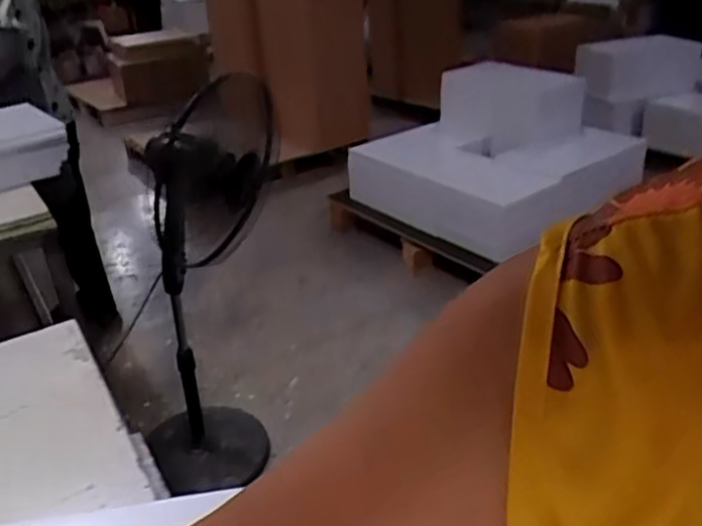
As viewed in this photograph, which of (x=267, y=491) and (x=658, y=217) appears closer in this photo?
(x=658, y=217)

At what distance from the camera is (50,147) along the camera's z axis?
1723 millimetres

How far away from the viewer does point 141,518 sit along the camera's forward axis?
22.63 inches

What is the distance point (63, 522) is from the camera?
0.58 meters

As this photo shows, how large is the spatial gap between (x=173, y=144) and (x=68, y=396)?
28.44 inches

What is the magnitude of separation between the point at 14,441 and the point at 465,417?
744mm

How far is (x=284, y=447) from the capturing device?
75.86 inches

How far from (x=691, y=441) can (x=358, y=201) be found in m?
2.79

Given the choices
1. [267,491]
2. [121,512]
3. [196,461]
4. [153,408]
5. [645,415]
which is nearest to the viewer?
[645,415]

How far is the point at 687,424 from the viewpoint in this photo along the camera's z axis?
0.19m

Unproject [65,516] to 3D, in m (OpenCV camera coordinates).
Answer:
(-0.259, 0.230, 0.588)

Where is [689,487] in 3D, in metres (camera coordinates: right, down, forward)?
(0.100, 0.066, 0.192)

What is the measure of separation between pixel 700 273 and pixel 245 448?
1.76 meters

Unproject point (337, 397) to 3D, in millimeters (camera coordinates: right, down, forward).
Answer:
(-43, 422, 2031)

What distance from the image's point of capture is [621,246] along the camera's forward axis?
0.20m

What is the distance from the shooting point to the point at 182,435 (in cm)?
179.8

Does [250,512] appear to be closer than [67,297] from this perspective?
Yes

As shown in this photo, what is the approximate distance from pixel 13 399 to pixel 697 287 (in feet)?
2.94

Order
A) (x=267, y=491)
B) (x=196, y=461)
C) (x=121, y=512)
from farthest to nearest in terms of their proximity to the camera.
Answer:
(x=196, y=461) → (x=121, y=512) → (x=267, y=491)

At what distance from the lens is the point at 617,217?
8.23 inches

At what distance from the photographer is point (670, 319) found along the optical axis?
187 mm

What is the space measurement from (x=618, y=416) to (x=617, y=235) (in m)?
0.06

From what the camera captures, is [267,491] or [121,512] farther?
[121,512]
